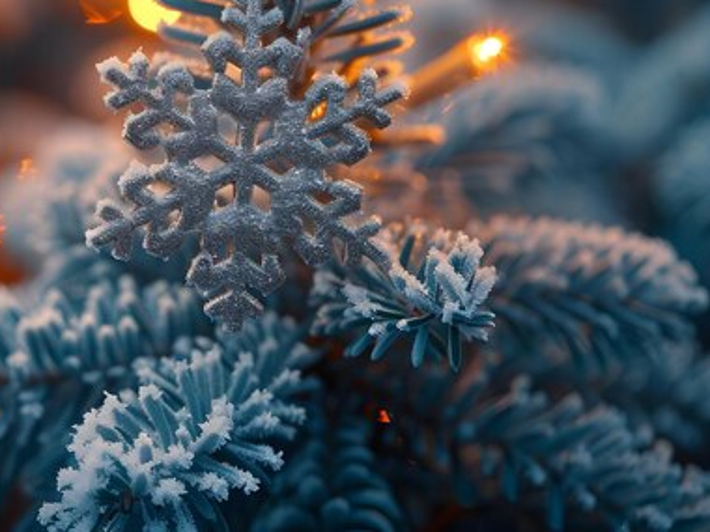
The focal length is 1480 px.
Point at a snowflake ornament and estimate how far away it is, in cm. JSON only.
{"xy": [243, 159], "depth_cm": 38.7}
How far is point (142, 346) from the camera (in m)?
0.42
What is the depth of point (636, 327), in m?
0.43
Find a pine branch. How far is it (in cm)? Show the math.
Location: (410, 295)
Edges: (318, 312), (494, 282)
Apparent span = sqrt((494 - 318)**2 + (312 - 282)**2) = 179 px
Physical span ~ 4.6 cm
Depth = focal length * physical span / apparent span = 1480 * 4.6 / 179 = 38.0 cm
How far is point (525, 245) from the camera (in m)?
0.44
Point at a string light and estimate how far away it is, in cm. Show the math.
Location: (458, 68)
Edges: (411, 94), (507, 38)
Apparent span = sqrt((507 - 411)**2 + (94 - 38)**2) = 111 px
Physical span ~ 3.5 cm
Depth = focal length * physical span / apparent span = 1480 * 3.5 / 111 = 46.7 cm
